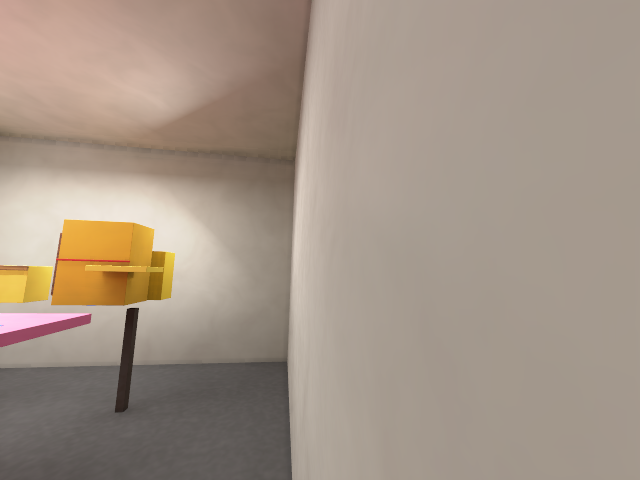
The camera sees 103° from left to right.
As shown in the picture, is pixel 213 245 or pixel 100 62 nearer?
pixel 100 62

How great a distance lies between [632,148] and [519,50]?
0.187 feet

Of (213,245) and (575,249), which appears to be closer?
(575,249)

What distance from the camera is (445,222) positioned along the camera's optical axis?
0.132 metres

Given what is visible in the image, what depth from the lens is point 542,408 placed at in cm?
7.9

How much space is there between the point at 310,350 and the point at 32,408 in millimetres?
2423

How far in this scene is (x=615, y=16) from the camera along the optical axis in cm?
6.5

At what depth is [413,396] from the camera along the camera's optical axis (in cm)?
15.6

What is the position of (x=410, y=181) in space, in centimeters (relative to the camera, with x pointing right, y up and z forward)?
(6.1, 4.0, 17.1)

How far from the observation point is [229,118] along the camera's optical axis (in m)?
2.280

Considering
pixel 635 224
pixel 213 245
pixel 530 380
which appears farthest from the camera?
pixel 213 245

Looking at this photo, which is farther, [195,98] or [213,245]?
[213,245]

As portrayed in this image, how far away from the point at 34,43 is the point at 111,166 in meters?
1.424

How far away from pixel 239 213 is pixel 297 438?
237.8 centimetres

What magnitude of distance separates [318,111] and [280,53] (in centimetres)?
117.1

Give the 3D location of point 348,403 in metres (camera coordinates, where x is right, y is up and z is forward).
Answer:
(0.034, -0.193, 0.299)

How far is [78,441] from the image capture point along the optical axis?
1.451m

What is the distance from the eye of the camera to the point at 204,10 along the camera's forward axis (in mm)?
1333

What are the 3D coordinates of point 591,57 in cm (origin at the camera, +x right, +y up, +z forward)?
(7.5, 5.1, 7.0)

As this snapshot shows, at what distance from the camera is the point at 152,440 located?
1.475m

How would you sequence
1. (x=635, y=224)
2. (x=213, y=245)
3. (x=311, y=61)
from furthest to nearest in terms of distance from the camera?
(x=213, y=245)
(x=311, y=61)
(x=635, y=224)

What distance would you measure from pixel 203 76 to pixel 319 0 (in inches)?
50.44

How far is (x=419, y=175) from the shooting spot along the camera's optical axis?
0.160 m
